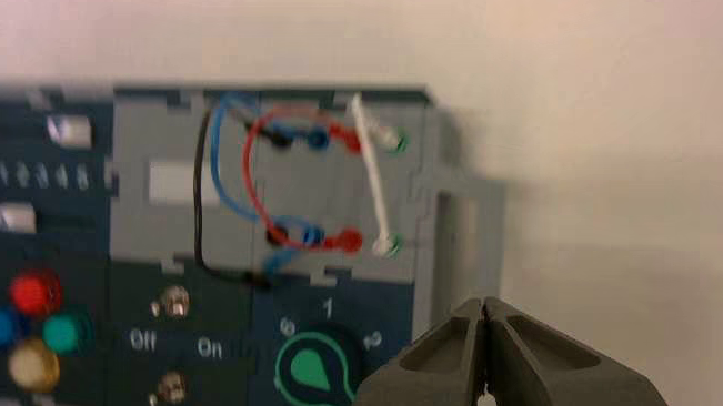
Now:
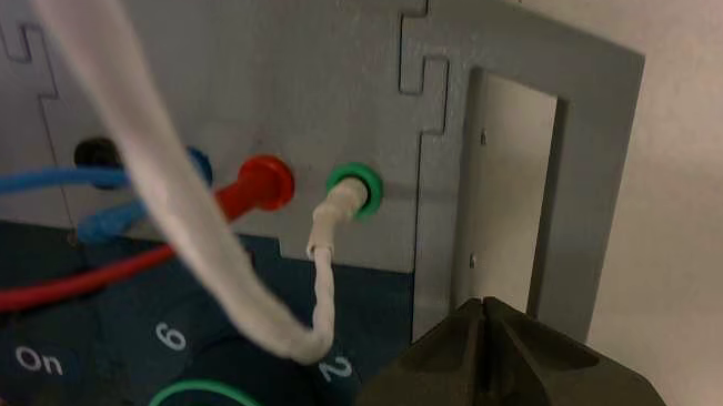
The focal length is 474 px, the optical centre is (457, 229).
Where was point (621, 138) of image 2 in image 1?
[500, 217]
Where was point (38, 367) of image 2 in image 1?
[208, 353]
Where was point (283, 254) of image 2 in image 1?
[352, 277]
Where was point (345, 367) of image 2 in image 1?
[378, 339]
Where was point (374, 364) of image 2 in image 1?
[393, 336]
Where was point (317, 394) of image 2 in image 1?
[361, 354]
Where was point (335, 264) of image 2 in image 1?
[377, 281]
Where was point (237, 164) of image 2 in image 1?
[336, 234]
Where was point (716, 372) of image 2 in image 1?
hidden
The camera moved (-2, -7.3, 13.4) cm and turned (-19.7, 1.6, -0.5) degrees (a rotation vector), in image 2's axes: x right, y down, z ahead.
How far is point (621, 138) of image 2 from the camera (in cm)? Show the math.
Same point in image 1: (500, 217)
Lens distortion: small
Corrected for the turn = (500, 217) rotated by (19.7, -1.6, 0.5) degrees = (490, 46)
Disparity in x = 490 − 621 = -131 px
Pixels from centre = 490 − 457 = 33 px
Depth = (focal length × move right − pixels from centre × move ahead) ÷ disparity = (474 × (-2) − 33 × 13.4) ÷ (-131) = (-948 − 442.2) ÷ (-131) = -1390.2 ÷ (-131) = 10.6 cm
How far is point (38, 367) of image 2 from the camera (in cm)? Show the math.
Same point in image 1: (208, 353)
Lens distortion: small
Corrected for the turn = (208, 353) rotated by (19.7, -1.6, 0.5) degrees = (198, 186)
Disparity in y = 186 − 367 = -181 px
Pixels from centre = 186 − 229 = -43 px
Depth = (focal length × move down − pixels from centre × move ahead) ÷ disparity = (474 × (-7.3) − (-43) × 13.4) ÷ (-181) = (-3460.2 − (-576.2)) ÷ (-181) = -2884 ÷ (-181) = 15.9 cm
